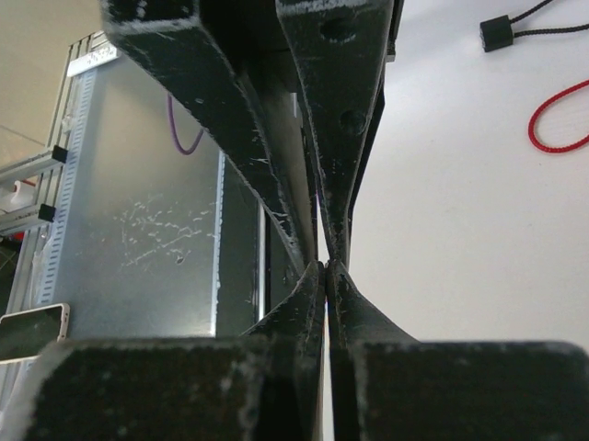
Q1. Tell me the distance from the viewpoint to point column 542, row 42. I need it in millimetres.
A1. 416

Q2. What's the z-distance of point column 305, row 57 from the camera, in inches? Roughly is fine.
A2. 3

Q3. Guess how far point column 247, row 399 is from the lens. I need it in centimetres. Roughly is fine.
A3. 3

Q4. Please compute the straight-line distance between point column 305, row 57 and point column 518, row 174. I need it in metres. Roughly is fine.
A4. 0.38

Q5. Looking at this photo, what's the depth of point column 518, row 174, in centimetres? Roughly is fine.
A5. 39

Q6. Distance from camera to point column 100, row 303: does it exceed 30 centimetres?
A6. Yes.

